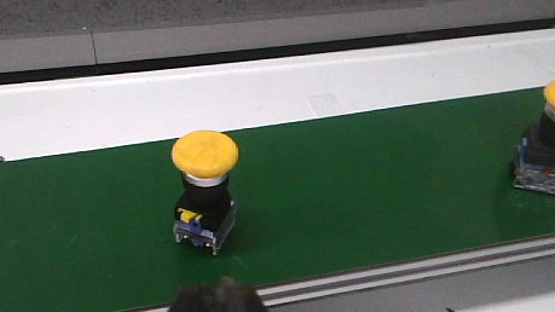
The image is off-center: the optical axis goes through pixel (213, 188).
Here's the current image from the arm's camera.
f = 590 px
in camera coordinates (x right, y down, z forward), what is the position of the round yellow mushroom-cap button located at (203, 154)? use mm.
(-6, -19, 338)

